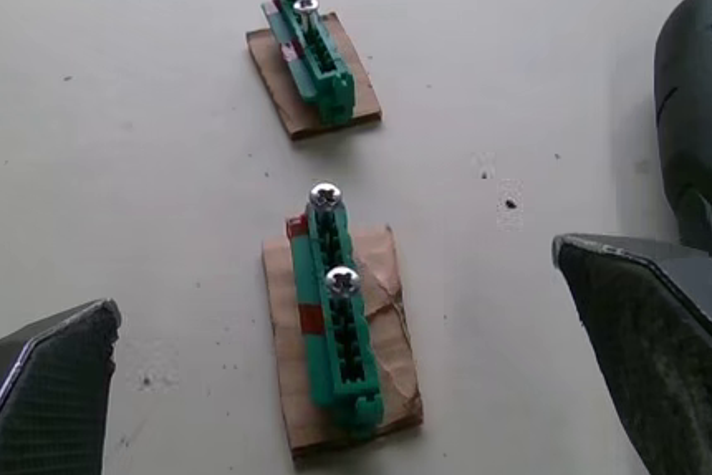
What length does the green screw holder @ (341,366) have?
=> 0.049 m
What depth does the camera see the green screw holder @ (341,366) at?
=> 0.121 m
